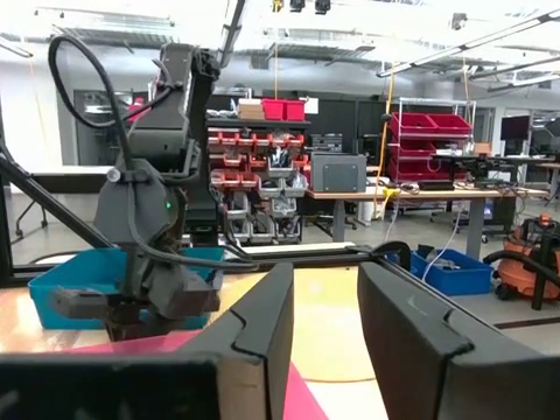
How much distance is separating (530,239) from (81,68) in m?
4.82

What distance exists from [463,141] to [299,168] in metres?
1.80

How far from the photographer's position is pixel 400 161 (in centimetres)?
322.1

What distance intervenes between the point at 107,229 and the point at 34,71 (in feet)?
16.93

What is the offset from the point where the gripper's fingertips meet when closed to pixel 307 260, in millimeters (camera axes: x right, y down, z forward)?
(45, 88, 687)

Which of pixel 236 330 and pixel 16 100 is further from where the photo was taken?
pixel 16 100

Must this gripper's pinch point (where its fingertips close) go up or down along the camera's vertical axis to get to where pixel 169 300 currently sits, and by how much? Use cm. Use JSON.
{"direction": "down", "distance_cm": 7.0}

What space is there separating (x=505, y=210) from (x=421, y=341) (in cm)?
382.2

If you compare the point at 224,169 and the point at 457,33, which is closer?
the point at 224,169

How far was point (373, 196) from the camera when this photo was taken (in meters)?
2.44

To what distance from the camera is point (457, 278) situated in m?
2.48

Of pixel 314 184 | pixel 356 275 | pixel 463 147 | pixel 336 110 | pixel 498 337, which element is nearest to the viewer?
pixel 498 337

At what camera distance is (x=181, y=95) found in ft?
1.48

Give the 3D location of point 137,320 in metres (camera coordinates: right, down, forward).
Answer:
(-0.152, 0.117, 0.404)

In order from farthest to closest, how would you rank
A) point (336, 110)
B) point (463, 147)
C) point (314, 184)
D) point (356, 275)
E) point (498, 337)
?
1. point (336, 110)
2. point (463, 147)
3. point (314, 184)
4. point (356, 275)
5. point (498, 337)

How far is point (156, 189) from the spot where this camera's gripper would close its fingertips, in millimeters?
284

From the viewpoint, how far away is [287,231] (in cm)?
251.9

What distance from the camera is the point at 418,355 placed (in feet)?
0.22

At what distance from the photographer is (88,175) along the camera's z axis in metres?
3.51

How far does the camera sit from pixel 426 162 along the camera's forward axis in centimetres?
324.4

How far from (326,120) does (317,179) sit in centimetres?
205.1

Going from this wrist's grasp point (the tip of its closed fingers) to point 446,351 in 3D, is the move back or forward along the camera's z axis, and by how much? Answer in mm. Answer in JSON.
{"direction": "back", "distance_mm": 50}

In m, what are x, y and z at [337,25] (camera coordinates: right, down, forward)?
(0.697, -2.232, 4.520)

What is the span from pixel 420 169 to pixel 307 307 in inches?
115.72

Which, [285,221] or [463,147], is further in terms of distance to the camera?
[463,147]

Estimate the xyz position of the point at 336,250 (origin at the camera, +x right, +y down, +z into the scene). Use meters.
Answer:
(0.129, 0.092, 0.857)

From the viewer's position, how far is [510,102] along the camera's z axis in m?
4.87
